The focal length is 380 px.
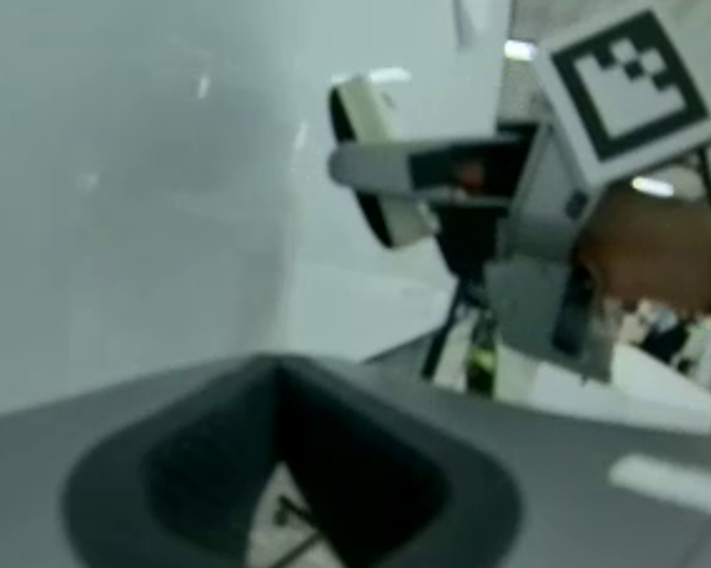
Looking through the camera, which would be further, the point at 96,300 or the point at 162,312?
the point at 162,312

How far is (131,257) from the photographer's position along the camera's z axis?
7.98 inches

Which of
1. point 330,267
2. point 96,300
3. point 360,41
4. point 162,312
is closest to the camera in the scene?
point 96,300

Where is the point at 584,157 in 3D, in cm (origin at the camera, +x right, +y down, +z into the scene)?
(9.3, -4.5, 14.0)

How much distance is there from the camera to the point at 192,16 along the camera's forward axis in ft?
0.555

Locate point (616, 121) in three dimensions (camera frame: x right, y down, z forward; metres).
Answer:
(0.108, -0.057, 0.133)

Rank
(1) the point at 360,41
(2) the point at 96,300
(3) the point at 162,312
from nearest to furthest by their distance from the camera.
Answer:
(2) the point at 96,300 < (3) the point at 162,312 < (1) the point at 360,41

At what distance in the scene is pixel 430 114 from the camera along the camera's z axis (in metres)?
0.512

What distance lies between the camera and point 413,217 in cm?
23.1

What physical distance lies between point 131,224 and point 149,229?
1.3 centimetres

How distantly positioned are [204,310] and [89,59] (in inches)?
7.47

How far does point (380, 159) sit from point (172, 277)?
6.08 inches

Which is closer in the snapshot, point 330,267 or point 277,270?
point 277,270

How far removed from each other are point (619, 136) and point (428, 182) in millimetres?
87

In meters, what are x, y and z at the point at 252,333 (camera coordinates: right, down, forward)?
(-0.088, 0.045, 0.330)

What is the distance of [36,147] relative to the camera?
0.433 ft

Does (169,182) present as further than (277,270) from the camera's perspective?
No

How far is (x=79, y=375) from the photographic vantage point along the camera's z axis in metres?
0.202

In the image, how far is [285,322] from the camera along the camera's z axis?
1.206 feet

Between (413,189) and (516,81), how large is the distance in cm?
427.0

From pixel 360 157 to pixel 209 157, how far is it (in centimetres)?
10.2

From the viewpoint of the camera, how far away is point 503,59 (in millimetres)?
836

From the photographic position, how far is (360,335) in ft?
1.761
